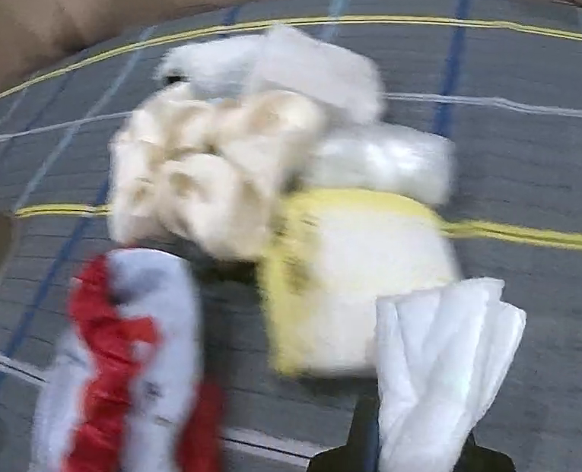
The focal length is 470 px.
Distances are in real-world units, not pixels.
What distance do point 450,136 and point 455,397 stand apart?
0.185m

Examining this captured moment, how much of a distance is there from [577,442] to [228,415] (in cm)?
12.7

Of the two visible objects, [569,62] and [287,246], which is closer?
[287,246]

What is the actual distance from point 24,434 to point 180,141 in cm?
15.4

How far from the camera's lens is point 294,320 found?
0.152 meters

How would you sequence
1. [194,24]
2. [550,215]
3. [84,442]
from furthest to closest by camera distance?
[194,24], [550,215], [84,442]

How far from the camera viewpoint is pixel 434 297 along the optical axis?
11.2 cm

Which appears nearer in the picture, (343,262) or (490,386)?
(490,386)

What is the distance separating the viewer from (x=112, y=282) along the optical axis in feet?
0.623

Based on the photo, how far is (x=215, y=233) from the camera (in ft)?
0.556

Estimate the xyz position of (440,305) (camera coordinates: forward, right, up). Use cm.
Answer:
(11.0, 3.7, -1.7)

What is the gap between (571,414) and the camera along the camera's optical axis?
131 millimetres

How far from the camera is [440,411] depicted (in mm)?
93

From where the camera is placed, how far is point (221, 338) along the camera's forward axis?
7.58 inches

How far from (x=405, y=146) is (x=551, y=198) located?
0.077 metres

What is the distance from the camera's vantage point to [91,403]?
0.519 feet

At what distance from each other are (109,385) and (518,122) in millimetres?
245

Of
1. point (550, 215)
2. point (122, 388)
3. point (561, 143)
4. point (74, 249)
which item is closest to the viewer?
point (122, 388)

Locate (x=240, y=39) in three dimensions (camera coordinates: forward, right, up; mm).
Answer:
(279, -38, 124)

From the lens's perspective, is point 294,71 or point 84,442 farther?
point 294,71

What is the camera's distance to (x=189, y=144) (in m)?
0.192

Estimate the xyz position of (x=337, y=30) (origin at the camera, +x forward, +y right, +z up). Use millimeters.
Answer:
(358, 30, 169)

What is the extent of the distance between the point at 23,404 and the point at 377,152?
0.209m
